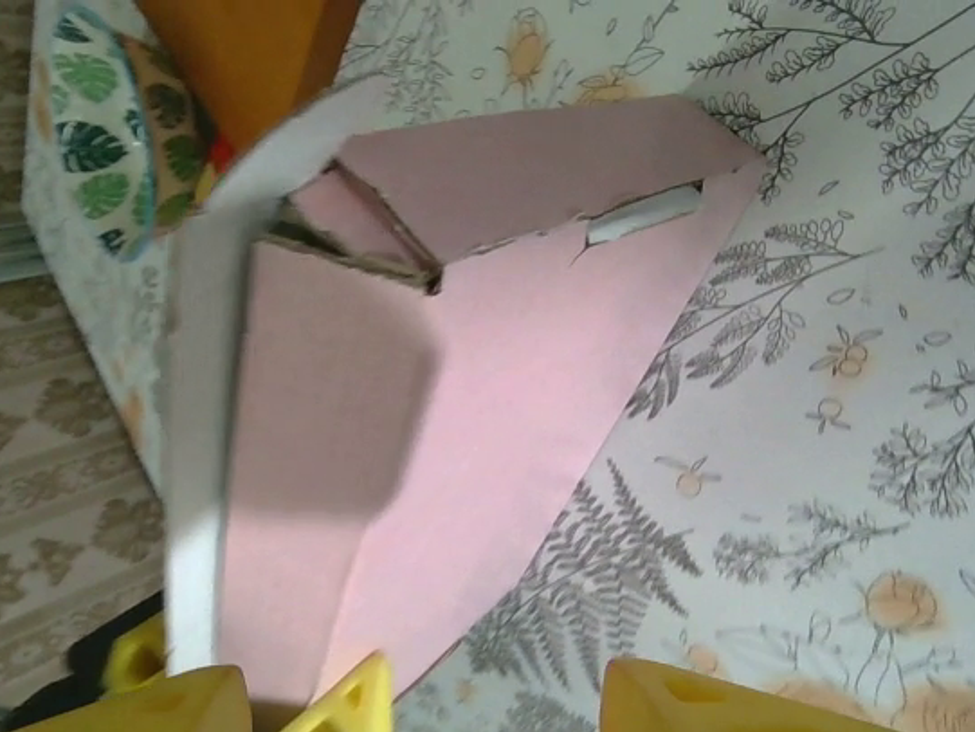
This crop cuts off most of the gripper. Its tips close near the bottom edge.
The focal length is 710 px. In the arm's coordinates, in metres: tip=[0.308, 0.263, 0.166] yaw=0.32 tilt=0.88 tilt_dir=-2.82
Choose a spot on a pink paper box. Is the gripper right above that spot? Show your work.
Pink paper box: pixel (451, 343)
Where the gripper would land: (871, 403)
Error right in the image ~ -0.027 m
Error up in the image ~ 0.036 m
Image right, in the arm's axes = (cos(yaw), sin(yaw)) = (cos(0.32), sin(0.32)) = (0.949, 0.315)
Image up, in the arm's axes = (-sin(yaw), cos(yaw)) = (-0.315, 0.949)
Move = error right * image right + error up * image up = -0.027 * (0.949, 0.315) + 0.036 * (-0.315, 0.949) = (-0.037, 0.026) m
Target = tip + move = (0.308, 0.263) + (-0.037, 0.026) = (0.271, 0.289) m
Length of the move = sqrt((-0.037)**2 + 0.026**2) = 0.045 m
Lined up (within 0.02 m)? 0.045 >= 0.02, so no
